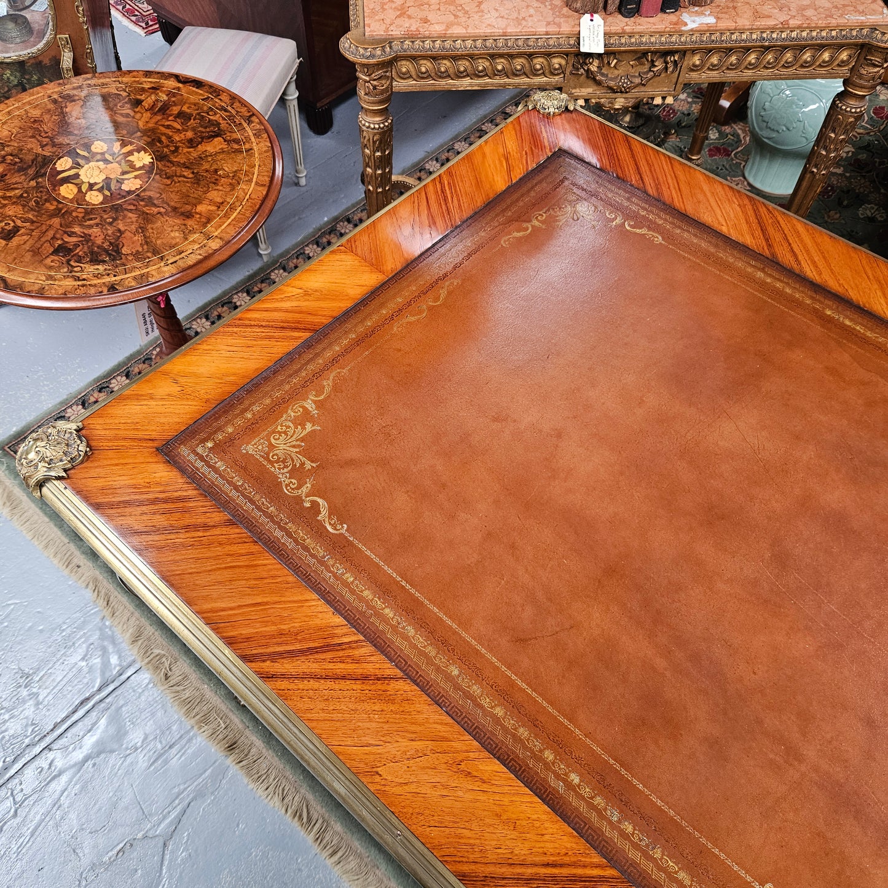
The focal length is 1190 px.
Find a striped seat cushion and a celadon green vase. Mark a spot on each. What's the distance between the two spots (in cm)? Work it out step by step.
Striped seat cushion: at (235, 61), depth ≈ 339.2 cm
Celadon green vase: at (785, 129), depth ≈ 368.3 cm
Offset in the image plane ≈ 166.2 cm
Depth offset = 368.3 - 339.2 = 29.1 cm
Total distance = √(offset in the image plane² + depth offset²) = √(166.2² + 29.1²) = 168.7 cm
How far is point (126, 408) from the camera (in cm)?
252.8
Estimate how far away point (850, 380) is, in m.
2.60
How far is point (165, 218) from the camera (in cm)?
280.7
